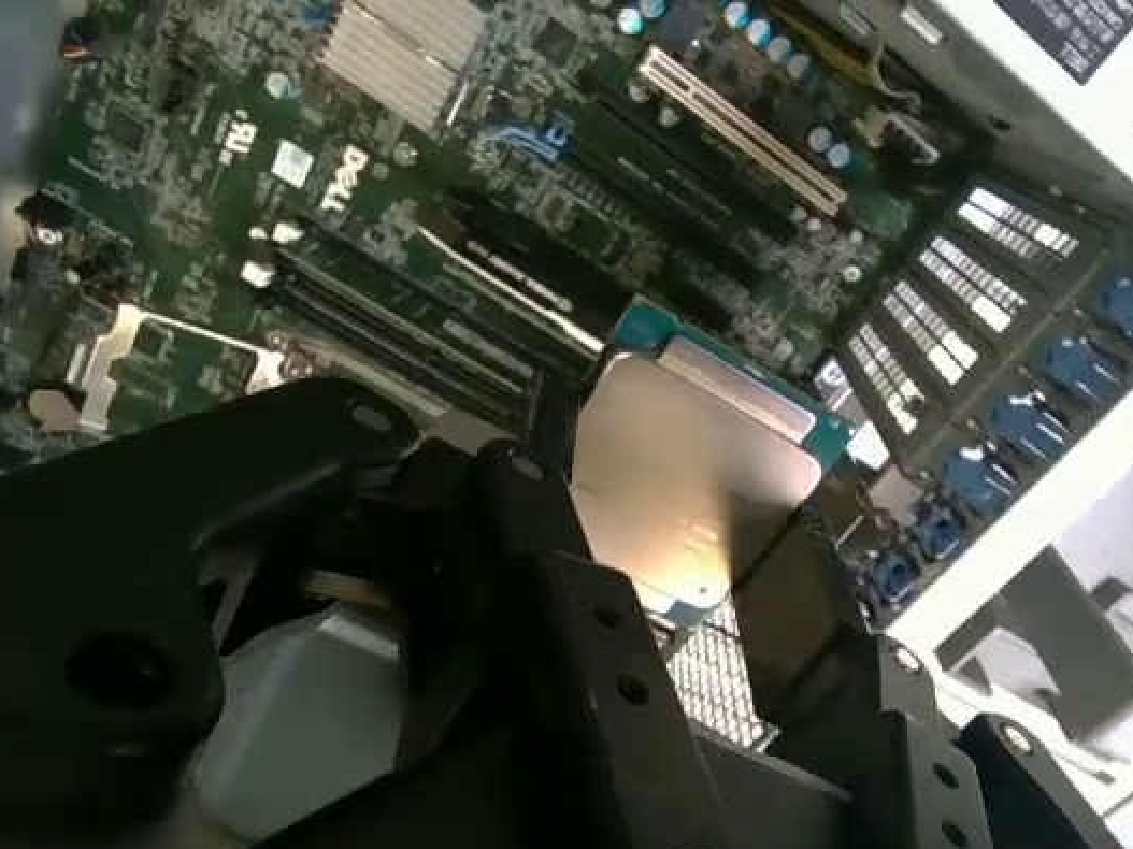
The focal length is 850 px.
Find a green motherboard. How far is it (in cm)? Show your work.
Position in the image: (517, 192)
Endpoints: (26, 228), (914, 228)
Span in the image = 914 − 26 = 888 px
Actual span ≈ 33.6 cm
Distance = focal length × actual span ÷ span in the image = 850 × 33.6 ÷ 888 = 32.2 cm
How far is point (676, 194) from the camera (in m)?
0.318
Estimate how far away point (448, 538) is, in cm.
10.5
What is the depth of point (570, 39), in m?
0.291
